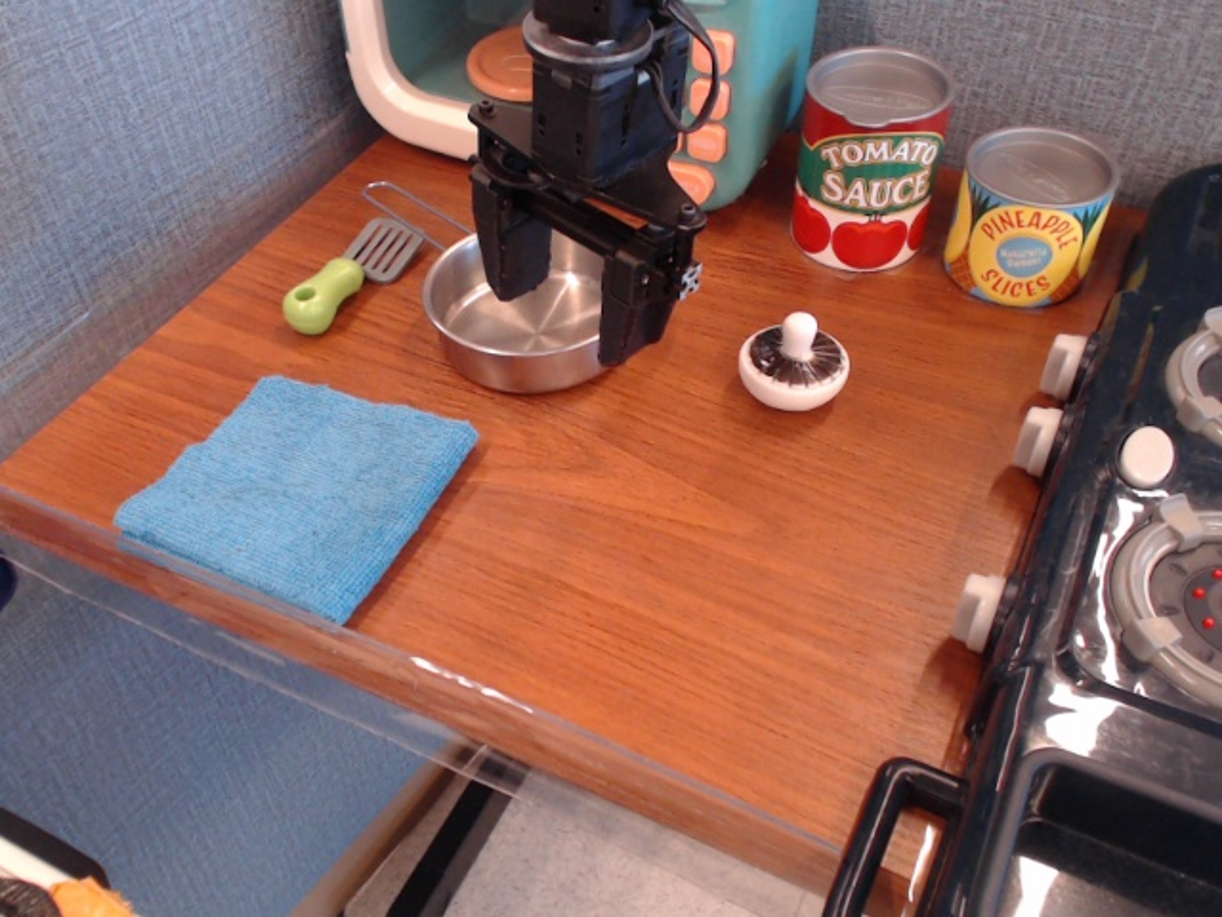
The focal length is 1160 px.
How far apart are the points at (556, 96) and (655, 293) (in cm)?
7.0
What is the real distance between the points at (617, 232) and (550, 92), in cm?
5.1
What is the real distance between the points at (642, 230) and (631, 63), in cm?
5.3
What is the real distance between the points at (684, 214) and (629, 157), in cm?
3.2
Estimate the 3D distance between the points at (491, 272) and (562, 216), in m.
0.043
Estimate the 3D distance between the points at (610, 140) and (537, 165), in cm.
2.9
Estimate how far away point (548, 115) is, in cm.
36.9
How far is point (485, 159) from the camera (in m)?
0.409
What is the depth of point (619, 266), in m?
0.376
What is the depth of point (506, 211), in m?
0.410
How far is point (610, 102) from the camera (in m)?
0.358
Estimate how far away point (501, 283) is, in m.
0.429
